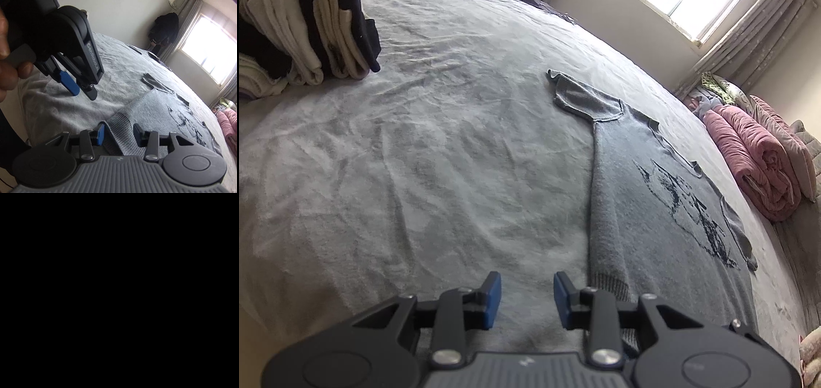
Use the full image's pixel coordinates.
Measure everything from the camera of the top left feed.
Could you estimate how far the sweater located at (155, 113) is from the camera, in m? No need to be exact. approximately 0.29 m
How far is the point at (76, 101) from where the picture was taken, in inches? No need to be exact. approximately 7 in
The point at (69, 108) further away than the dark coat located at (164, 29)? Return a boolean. false
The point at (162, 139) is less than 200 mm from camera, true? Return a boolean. true
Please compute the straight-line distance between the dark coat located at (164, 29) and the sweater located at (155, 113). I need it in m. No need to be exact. approximately 2.42 m
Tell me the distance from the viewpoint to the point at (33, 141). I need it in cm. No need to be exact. approximately 11 cm
